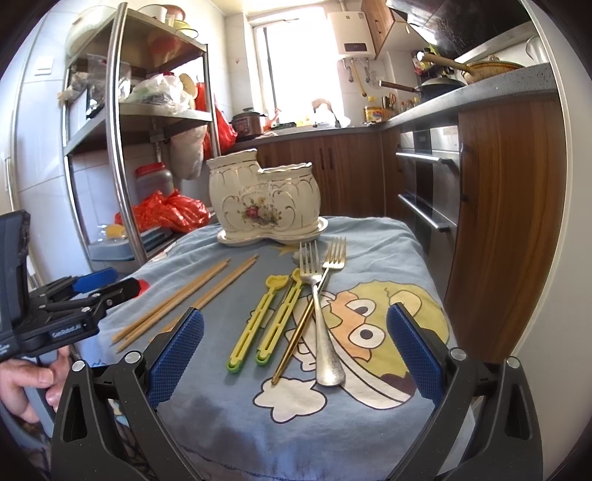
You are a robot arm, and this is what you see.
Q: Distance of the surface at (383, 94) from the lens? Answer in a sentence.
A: From the lens, the surface at (383, 94) is about 1.638 m away.
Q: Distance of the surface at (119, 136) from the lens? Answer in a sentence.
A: From the lens, the surface at (119, 136) is about 0.389 m away.
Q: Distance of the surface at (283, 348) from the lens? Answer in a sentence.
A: From the lens, the surface at (283, 348) is about 0.164 m away.
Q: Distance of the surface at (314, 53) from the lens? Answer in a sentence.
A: From the lens, the surface at (314, 53) is about 1.590 m away.
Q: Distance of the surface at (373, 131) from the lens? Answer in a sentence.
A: From the lens, the surface at (373, 131) is about 1.354 m away.
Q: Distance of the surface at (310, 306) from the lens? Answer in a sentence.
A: From the lens, the surface at (310, 306) is about 0.203 m away.
